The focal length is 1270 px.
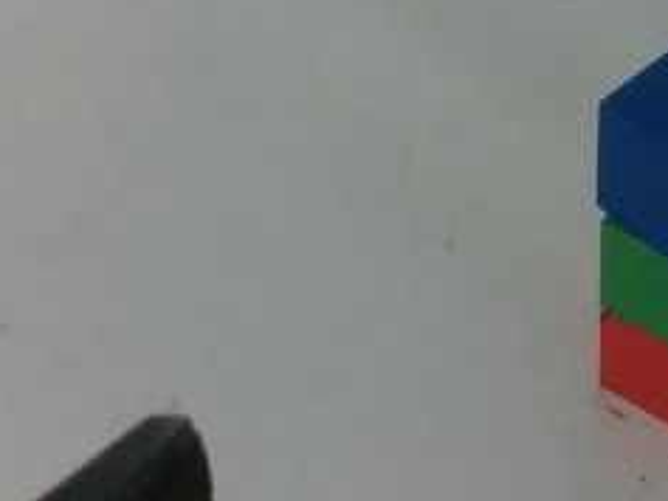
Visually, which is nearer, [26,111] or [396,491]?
[396,491]

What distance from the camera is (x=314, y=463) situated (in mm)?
483

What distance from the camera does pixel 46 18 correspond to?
64.8 centimetres

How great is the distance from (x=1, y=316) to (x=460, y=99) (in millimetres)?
218

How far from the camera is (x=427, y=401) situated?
1.618ft

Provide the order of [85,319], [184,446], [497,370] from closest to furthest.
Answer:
[184,446] < [497,370] < [85,319]

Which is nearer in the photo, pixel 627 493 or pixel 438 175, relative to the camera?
pixel 627 493

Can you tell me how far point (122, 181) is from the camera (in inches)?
22.74

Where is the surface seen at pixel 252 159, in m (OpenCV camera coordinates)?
(-0.036, -0.041, 0.578)

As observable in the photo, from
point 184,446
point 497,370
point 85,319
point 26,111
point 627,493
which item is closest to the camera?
point 184,446

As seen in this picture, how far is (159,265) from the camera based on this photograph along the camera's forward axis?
1.794ft

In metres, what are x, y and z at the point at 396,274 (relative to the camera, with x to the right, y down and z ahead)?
(0.026, 0.010, 0.531)

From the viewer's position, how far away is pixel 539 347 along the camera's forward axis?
0.50 meters

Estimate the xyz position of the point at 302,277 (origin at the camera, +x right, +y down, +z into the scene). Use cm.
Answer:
(-1.3, 1.1, 53.5)

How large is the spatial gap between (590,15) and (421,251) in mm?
167

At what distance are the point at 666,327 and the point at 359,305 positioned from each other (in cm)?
14.3

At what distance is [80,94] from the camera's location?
24.16 inches

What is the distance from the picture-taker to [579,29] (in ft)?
2.00

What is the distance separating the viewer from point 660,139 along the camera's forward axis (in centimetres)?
35.9

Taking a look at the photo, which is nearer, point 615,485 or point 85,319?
point 615,485

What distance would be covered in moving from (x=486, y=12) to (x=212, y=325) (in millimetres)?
215

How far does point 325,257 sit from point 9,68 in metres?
0.19

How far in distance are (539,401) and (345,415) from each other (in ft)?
0.24
